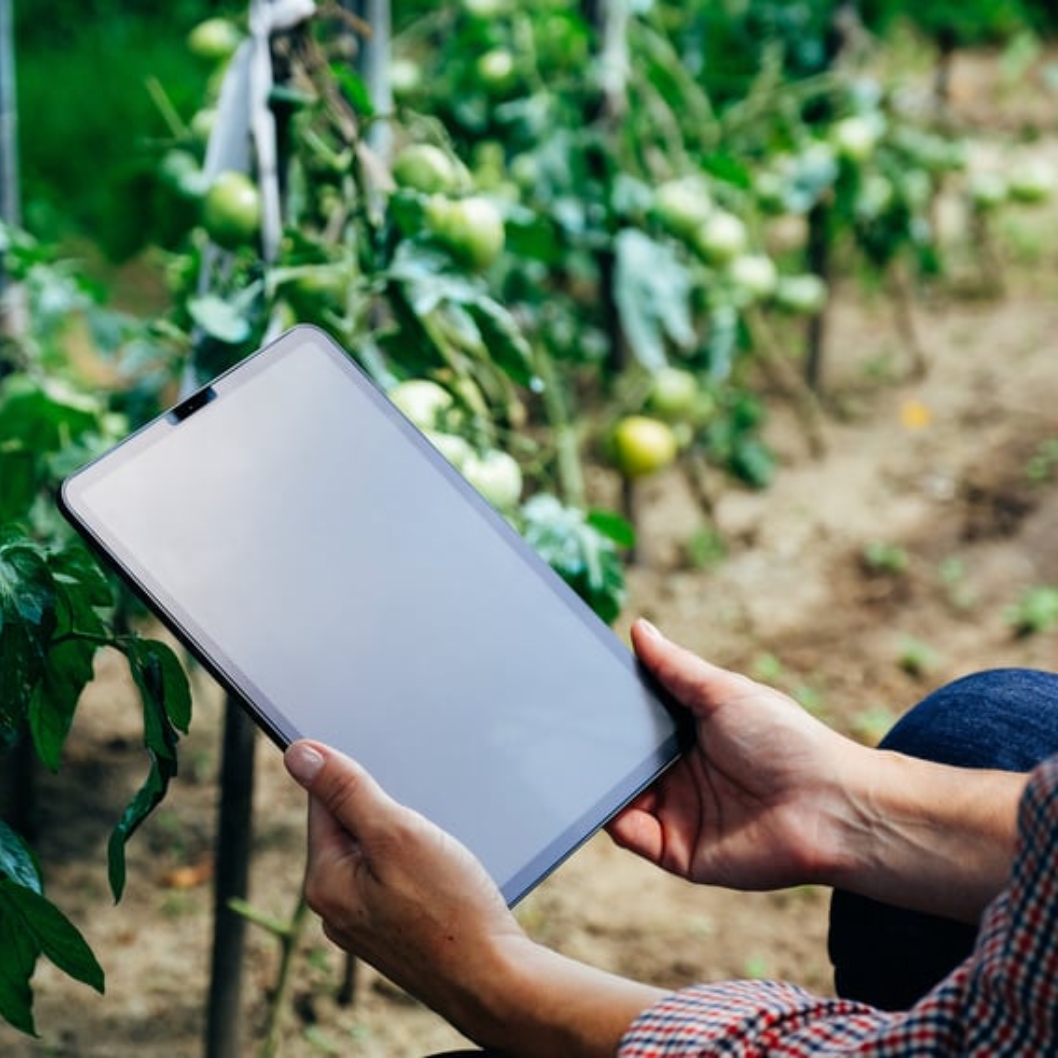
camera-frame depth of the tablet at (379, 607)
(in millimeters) 1067 mm
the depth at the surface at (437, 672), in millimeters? 1061 mm
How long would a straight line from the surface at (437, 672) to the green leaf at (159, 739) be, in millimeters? 163 mm
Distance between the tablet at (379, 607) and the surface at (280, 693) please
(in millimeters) 72 mm
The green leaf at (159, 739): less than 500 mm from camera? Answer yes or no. no
